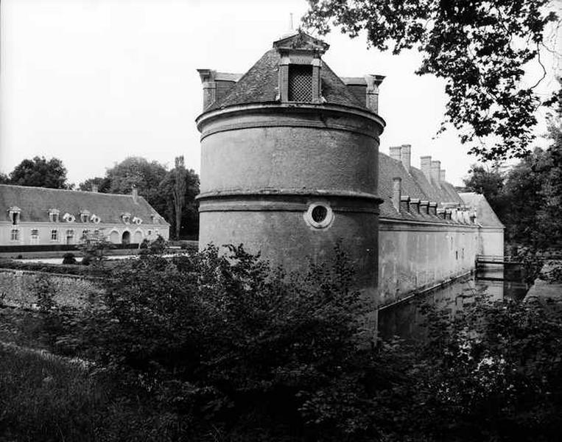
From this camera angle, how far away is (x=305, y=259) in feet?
33.4

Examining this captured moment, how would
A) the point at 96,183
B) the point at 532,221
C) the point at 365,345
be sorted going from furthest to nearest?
the point at 96,183
the point at 532,221
the point at 365,345

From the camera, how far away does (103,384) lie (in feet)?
19.7

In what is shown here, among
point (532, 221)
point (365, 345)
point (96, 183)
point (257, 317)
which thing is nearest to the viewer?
point (257, 317)

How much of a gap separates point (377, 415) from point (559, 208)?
143 inches

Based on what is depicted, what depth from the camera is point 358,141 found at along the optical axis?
10703 millimetres

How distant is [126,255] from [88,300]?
119 feet

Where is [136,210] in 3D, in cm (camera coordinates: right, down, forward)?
(-1779, -132, 5500)

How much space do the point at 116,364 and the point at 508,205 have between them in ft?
196

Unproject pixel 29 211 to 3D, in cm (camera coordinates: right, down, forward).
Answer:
(-2501, -99, 4431)

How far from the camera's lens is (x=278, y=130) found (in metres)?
10.2

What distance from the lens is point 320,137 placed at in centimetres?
1025

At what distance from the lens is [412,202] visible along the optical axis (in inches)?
1099

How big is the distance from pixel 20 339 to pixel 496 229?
45724 millimetres

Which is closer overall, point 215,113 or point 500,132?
point 500,132

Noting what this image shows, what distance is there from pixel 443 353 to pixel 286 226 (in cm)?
550

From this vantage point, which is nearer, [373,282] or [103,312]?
[103,312]

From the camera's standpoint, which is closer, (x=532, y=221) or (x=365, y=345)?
(x=365, y=345)

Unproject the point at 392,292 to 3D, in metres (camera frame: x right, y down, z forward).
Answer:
(5.31, 3.41, 21.19)

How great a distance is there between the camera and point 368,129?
36.0 feet

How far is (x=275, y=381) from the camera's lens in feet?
17.0

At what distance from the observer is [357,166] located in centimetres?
1069

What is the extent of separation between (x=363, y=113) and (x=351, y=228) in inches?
108
